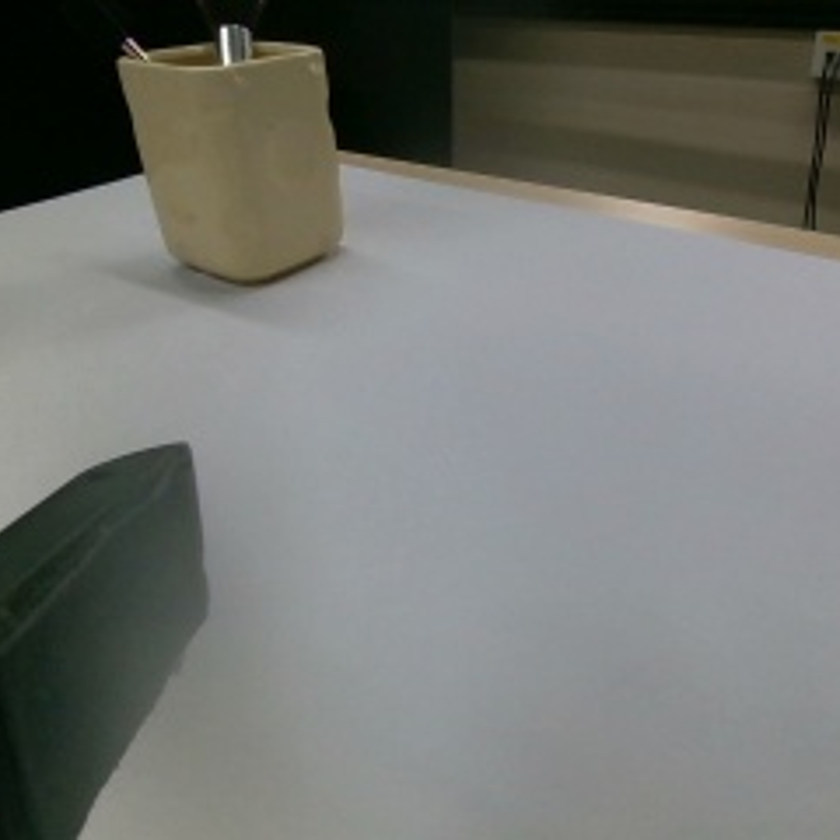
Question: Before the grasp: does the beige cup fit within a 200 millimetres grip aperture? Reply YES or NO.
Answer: YES

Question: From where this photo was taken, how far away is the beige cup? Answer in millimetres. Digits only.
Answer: 361

